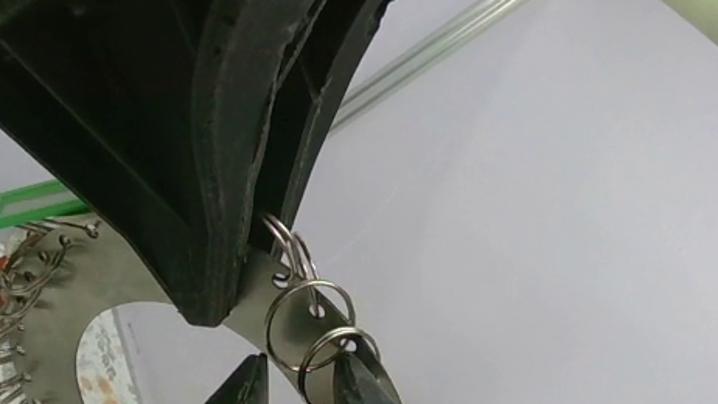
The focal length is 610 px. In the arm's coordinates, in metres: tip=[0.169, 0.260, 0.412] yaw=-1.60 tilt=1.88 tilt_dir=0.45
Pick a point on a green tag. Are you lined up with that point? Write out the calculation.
Green tag: at (45, 199)
Going straight down, the gripper lands: below the picture
Gap right in the picture: about -0.069 m
Gap up in the picture: about 0.014 m
Picture right, in the arm's axes = (cos(yaw), sin(yaw)) = (cos(-1.60), sin(-1.60)) = (-0.029, -1.000)
Picture up, in the arm's axes = (-sin(yaw), cos(yaw)) = (1.000, -0.029)
Move = gap right * picture right + gap up * picture up = -0.069 * (-0.029, -1.000) + 0.014 * (1.000, -0.029) = (0.016, 0.069) m
New position = tip + move = (0.169, 0.260) + (0.016, 0.069) = (0.185, 0.329) m
Distance to move = sqrt(0.016^2 + 0.069^2) = 0.071 m
Lined up (within 0.02 m)? 0.071 >= 0.02, so no
